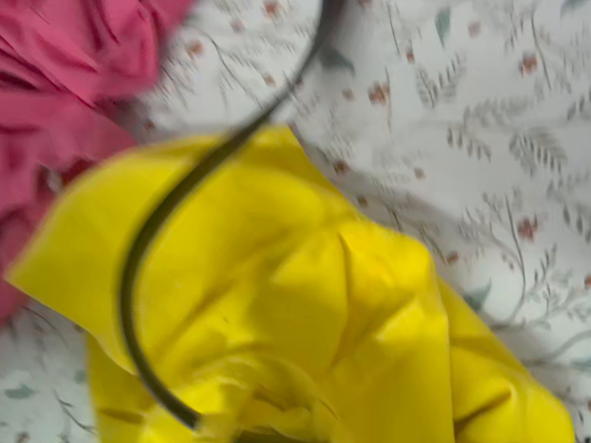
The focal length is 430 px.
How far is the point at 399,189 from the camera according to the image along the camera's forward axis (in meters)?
0.302

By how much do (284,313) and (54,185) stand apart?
0.205 metres

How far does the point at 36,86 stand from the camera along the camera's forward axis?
15.48 inches

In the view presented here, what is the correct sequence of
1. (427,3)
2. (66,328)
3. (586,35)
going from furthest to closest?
(66,328) > (427,3) > (586,35)

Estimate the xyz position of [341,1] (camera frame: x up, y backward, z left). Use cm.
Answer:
(17.0, -36.0, -4.1)

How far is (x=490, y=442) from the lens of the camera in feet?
0.702

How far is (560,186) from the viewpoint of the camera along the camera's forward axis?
26.5cm

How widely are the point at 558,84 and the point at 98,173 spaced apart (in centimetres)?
31.8

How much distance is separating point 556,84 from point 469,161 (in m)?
0.079

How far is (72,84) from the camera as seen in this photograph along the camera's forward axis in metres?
0.373

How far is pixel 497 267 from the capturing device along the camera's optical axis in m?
0.266

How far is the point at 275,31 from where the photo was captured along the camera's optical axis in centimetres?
37.4

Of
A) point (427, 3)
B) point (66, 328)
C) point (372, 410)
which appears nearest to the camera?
point (372, 410)

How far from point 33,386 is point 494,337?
349 mm

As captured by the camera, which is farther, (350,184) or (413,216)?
(350,184)

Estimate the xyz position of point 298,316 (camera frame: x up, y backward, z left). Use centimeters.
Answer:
(-5.1, -24.7, -0.4)

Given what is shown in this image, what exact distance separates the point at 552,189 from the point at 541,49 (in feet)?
0.326

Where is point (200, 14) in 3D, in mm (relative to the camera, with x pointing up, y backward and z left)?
(173, -407, 81)

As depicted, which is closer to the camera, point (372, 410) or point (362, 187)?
point (372, 410)

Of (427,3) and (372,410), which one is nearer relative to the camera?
(372,410)

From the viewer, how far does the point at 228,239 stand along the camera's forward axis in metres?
0.282

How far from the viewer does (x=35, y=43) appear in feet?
1.234

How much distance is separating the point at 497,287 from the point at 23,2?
0.427 m
